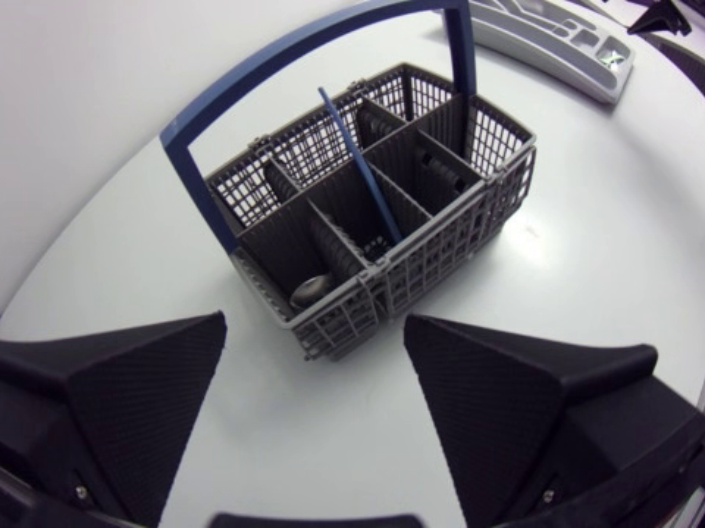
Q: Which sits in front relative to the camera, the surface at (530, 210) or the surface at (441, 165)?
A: Should be the surface at (441, 165).
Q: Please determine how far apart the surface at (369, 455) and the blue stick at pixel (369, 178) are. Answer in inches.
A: approx 8.4 inches
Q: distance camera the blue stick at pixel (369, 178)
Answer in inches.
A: About 8.8 inches.
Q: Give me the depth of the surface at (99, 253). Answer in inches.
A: I'd say 15.4 inches.
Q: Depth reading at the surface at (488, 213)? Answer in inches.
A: I'd say 9.1 inches.
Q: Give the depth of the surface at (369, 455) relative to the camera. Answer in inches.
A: About 9.3 inches.
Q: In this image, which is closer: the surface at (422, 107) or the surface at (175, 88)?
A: The surface at (422, 107) is the nearer one.
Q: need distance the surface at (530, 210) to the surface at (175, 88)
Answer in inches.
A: Somewhere around 23.9 inches.
